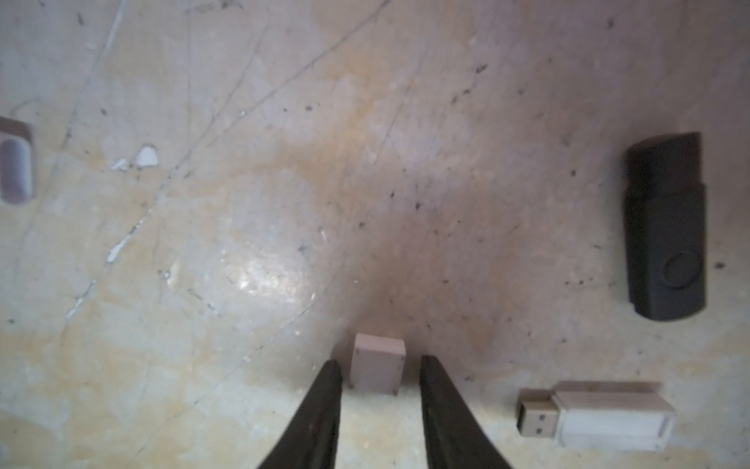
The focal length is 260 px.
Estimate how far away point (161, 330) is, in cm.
9.5
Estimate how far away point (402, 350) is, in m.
0.091
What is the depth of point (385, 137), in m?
0.080
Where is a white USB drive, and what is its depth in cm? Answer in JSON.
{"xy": [608, 415], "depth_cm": 9.6}
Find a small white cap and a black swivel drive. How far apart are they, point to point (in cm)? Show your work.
Small white cap: at (378, 358), depth ≈ 9.0 cm
Black swivel drive: at (666, 235), depth ≈ 7.9 cm
Gap across the image ≈ 9.5 cm
Depth gap = 9.0 - 7.9 = 1.1 cm
Total distance = sqrt(gap across the image^2 + depth gap^2) = sqrt(9.5^2 + 1.1^2) = 9.6 cm
